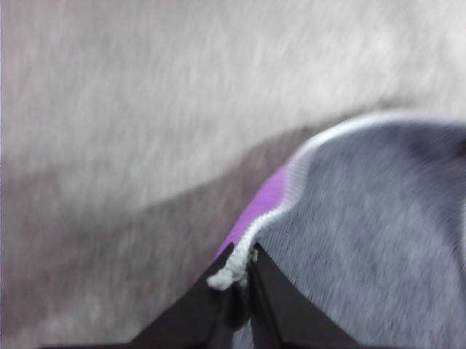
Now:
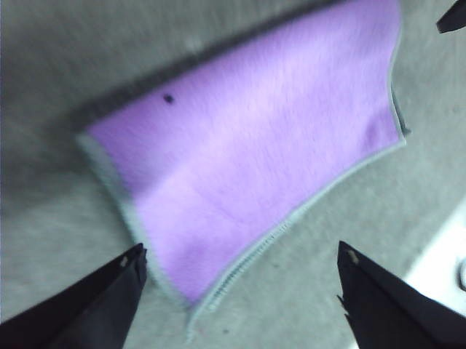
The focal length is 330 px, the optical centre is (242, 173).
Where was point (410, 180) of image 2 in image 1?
out of view
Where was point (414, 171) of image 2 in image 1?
out of view
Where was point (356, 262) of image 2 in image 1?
on the gripper
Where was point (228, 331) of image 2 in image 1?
out of view
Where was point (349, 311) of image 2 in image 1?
on the gripper
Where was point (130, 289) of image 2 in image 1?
on the gripper
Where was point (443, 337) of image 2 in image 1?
on the gripper
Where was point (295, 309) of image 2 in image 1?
out of view
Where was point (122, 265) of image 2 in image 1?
on the gripper
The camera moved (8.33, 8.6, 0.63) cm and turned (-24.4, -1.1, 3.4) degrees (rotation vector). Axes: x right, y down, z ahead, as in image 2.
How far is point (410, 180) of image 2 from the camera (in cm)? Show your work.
In image 1: out of view, so can't triangulate
Depth ≈ 34.4 cm
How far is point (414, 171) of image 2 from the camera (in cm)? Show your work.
In image 1: out of view, so can't triangulate
Depth ≈ 34.7 cm
